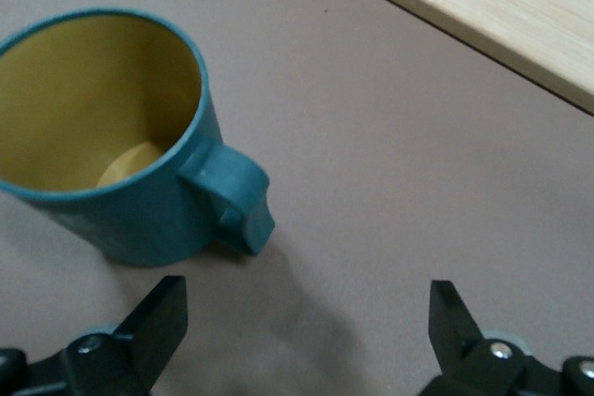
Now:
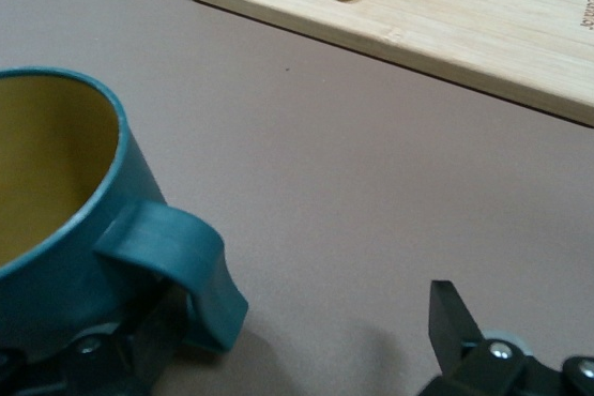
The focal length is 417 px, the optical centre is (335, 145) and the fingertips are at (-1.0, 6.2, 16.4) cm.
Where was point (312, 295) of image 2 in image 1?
[320, 218]
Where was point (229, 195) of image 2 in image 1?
[261, 123]
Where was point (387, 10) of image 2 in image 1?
out of view
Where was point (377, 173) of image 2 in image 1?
[392, 125]
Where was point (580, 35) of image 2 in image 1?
out of view
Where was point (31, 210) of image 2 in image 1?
[109, 120]
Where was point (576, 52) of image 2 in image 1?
out of view
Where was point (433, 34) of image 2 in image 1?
out of view
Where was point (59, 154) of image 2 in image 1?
[134, 78]
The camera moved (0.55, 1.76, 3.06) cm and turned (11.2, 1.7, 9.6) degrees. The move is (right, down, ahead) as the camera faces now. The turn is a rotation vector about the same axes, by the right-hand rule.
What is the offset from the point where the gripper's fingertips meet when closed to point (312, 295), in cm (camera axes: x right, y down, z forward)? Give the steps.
Match in image 1: (320, 218)
Lens distortion: small, but the shift is too small to rely on once the turn is undone
Depth by eye: about 18.5 cm
Right of the camera = (x - centre x) * depth / focal length = (312 - 335) * 18.5 / 417 = -1.0 cm
Down from the camera = (y - centre y) * depth / focal length = (295 - 145) * 18.5 / 417 = 6.7 cm
From the fingertips = (right, down, depth) - fingertips = (-1.0, 6.7, 18.5) - (-1.0, 6.2, 16.4) = (0.0, 0.5, 2.1) cm
Between the fingers? no
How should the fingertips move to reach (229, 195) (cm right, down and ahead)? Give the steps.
Match in image 1: (261, 123)
Lens distortion: small
Without the rotation = (261, 123) rotated by (-11.2, -1.7, -9.6) degrees = (251, 219)
Disparity in y = 219 - 195 = 24 px
Pixels from centre = 219 - 145 = 74 px
Depth = (focal length * move down - pixels from centre * move ahead) / disparity = (417 * 1.76 - 74 * 3.06) / 24 = (733.92 - 226.44) / 24 = 507.48 / 24 = 21.1 cm
Right of the camera = (x - centre x) * depth / focal length = (229 - 335) * 21.1 / 417 = -5.4 cm
Down from the camera = (y - centre y) * depth / focal length = (195 - 145) * 21.1 / 417 = 2.5 cm
From the fingertips = (right, down, depth) - fingertips = (-5.4, 2.5, 21.1) - (-1.0, 6.2, 16.4) = (-4.4, -3.7, 4.7) cm
Between the fingers? no
